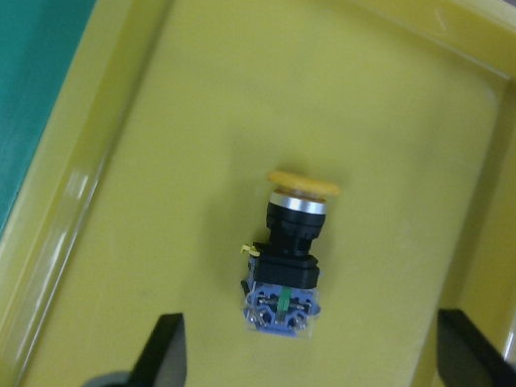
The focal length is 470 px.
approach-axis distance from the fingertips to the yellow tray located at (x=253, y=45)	98 mm.
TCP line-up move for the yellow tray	Left: 23 mm / up: 106 mm.
